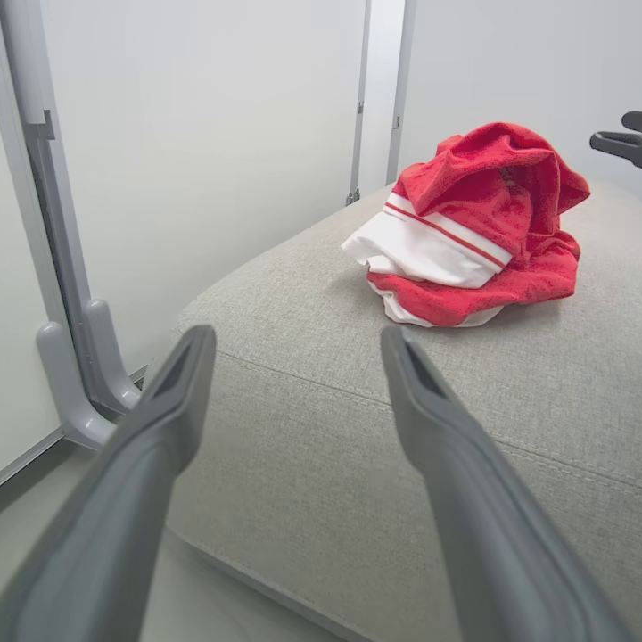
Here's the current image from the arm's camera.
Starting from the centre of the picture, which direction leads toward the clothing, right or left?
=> right
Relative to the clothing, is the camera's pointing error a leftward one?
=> yes
